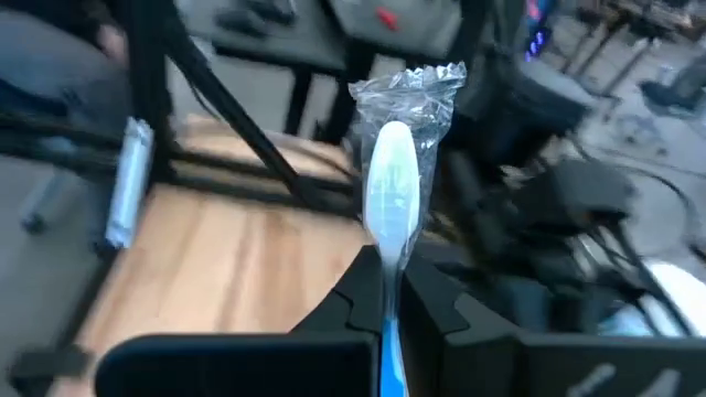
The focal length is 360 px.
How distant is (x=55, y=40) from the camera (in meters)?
0.857

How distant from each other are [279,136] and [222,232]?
0.245 m

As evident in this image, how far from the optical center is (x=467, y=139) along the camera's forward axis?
27.8 centimetres

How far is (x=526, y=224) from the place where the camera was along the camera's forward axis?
213mm

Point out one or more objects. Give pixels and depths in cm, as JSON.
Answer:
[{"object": "blue-and-white toothbrush", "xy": [392, 189], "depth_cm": 9.7}]

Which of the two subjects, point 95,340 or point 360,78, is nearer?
point 95,340

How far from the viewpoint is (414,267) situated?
88 mm

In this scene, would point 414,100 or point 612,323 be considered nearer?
point 414,100

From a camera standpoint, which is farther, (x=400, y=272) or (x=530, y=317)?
(x=530, y=317)

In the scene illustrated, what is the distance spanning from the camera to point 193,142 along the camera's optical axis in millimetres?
586

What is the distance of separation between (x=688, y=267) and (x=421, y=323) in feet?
11.207

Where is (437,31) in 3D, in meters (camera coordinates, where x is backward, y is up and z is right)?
(-0.979, 0.463, 0.235)

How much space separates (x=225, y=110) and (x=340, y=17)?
52.2cm

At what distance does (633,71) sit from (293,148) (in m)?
5.282

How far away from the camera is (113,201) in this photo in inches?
17.41

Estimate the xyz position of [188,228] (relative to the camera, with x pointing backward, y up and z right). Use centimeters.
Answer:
(-48.1, -3.9, -22.2)

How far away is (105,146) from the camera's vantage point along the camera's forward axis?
51.8 cm

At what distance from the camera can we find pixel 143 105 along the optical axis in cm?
42.0
